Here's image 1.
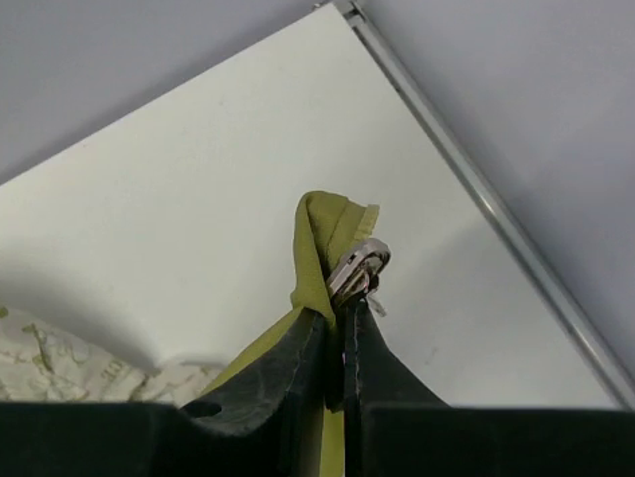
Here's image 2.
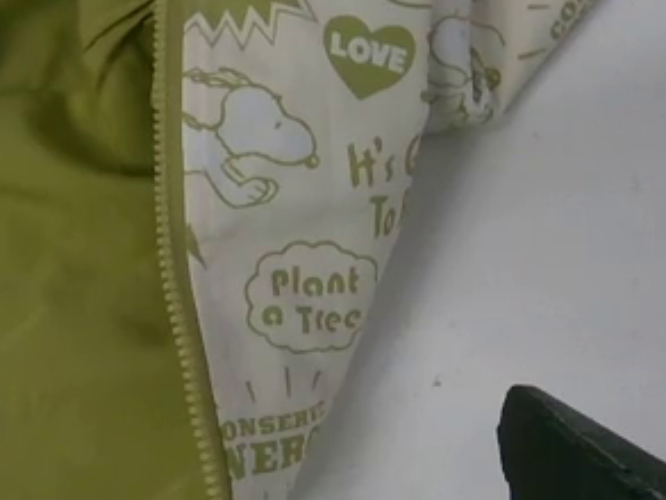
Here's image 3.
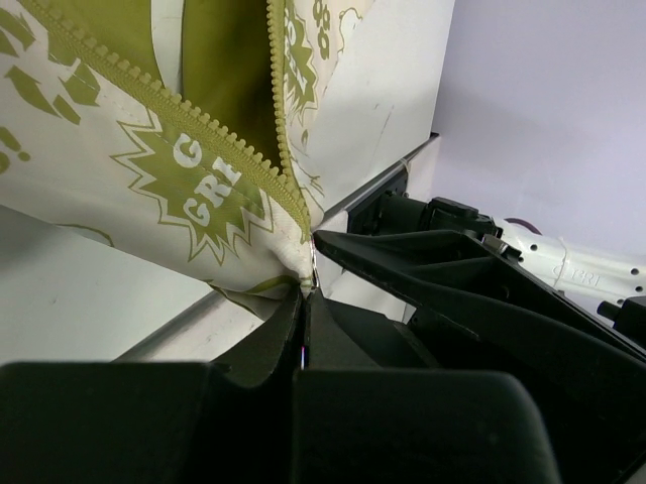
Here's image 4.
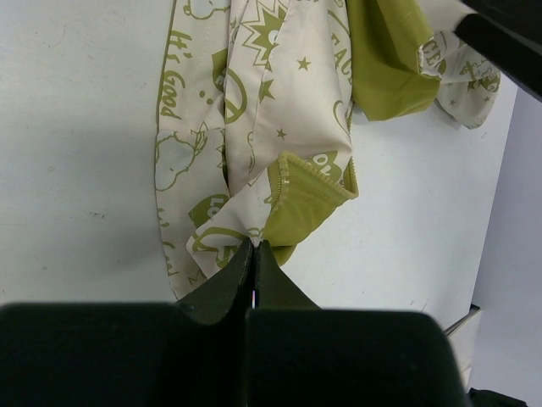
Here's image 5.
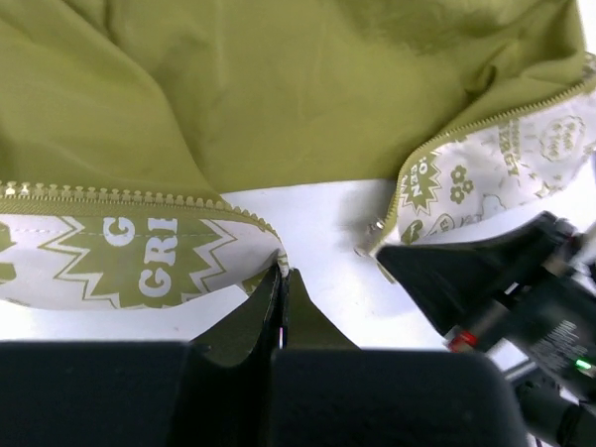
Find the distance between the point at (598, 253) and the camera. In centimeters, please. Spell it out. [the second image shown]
thirty-one centimetres
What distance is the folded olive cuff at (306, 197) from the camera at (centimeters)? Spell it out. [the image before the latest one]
sixteen centimetres
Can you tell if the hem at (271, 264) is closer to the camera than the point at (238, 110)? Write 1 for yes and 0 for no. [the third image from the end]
1
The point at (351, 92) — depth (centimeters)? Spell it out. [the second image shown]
twenty-seven centimetres
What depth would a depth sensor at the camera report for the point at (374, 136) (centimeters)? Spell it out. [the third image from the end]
forty-seven centimetres
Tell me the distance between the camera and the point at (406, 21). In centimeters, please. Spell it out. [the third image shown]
forty-five centimetres
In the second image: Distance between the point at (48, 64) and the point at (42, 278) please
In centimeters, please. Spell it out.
eight centimetres
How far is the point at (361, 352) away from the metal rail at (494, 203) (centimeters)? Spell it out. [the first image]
forty-five centimetres
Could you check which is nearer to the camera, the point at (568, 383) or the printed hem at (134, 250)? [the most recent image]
the printed hem at (134, 250)
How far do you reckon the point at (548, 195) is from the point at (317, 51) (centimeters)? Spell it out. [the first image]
twenty-seven centimetres
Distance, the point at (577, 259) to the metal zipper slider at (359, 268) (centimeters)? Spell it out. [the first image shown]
forty centimetres
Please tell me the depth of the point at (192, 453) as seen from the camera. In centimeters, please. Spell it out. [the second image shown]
thirty centimetres
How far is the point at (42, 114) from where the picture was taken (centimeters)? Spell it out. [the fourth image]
fourteen centimetres
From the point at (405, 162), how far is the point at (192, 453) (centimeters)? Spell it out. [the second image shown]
twelve centimetres
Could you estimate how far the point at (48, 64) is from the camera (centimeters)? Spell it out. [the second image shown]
thirty-three centimetres
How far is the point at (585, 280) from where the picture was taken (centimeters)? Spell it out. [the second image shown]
thirty-one centimetres
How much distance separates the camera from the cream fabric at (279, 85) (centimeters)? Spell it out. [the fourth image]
seventeen centimetres
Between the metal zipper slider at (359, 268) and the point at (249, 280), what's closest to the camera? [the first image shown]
the metal zipper slider at (359, 268)
